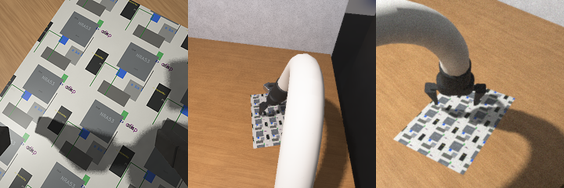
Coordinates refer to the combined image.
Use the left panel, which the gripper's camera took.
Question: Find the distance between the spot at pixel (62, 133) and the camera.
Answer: around 11.6 cm

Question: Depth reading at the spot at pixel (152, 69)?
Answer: around 12.5 cm

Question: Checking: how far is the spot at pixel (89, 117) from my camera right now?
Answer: around 11.8 cm

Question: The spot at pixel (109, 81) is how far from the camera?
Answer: around 12.3 cm

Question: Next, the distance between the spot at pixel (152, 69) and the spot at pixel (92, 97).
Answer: around 5.9 cm

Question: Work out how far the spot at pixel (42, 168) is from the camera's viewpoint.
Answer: around 11.2 cm

